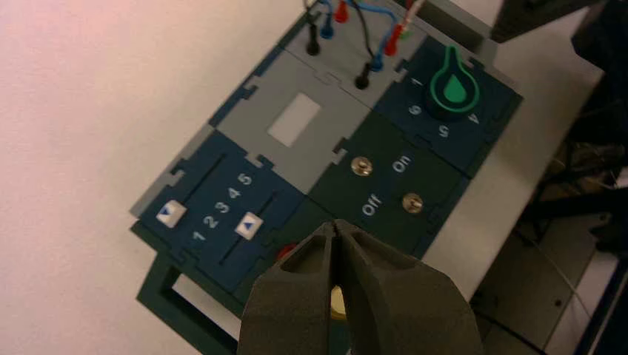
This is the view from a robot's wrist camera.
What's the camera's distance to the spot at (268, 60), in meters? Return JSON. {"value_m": 0.294}
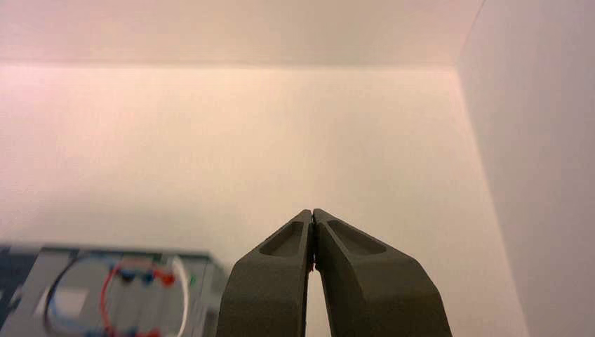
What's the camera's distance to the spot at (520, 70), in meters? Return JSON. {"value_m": 0.390}
